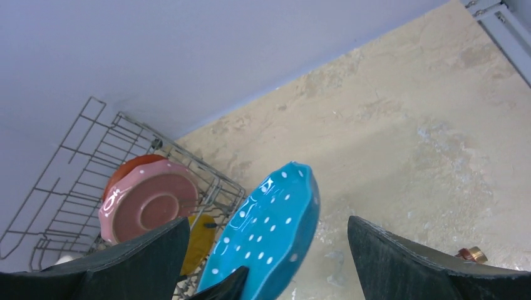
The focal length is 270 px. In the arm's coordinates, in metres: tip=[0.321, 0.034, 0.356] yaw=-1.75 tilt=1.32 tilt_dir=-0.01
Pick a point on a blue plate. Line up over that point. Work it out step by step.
Blue plate: pixel (266, 237)
Going straight down, the gripper lands at: (393, 277)
Offset right in the picture ≈ -0.075 m
Offset up in the picture ≈ 0.024 m
Picture right, in the arm's axes = (cos(yaw), sin(yaw)) = (cos(-1.75), sin(-1.75)) = (-0.178, -0.984)
Picture up, in the arm's axes = (-sin(yaw), cos(yaw)) = (0.984, -0.178)
Move = offset right × picture right + offset up × picture up = -0.075 × (-0.178, -0.984) + 0.024 × (0.984, -0.178) = (0.037, 0.070) m
Target = tip + move = (0.321, 0.034) + (0.037, 0.070) = (0.358, 0.104) m
Distance to move = √(0.037² + 0.070²) = 0.079 m
Already lined up (within 0.02 m)? 0.079 ≥ 0.02, so no
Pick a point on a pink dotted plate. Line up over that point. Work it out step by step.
Pink dotted plate: pixel (153, 196)
Going straight down, the gripper lands at: (393, 277)
Offset right in the picture ≈ -0.351 m
Offset up in the picture ≈ 0.143 m
Picture right, in the arm's axes = (cos(yaw), sin(yaw)) = (cos(-1.75), sin(-1.75)) = (-0.178, -0.984)
Picture up, in the arm's axes = (-sin(yaw), cos(yaw)) = (0.984, -0.178)
Move = offset right × picture right + offset up × picture up = -0.351 × (-0.178, -0.984) + 0.143 × (0.984, -0.178) = (0.203, 0.320) m
Target = tip + move = (0.321, 0.034) + (0.203, 0.320) = (0.524, 0.354) m
Distance to move = √(0.203² + 0.320²) = 0.379 m
Already lined up (within 0.02 m)? 0.379 ≥ 0.02, so no
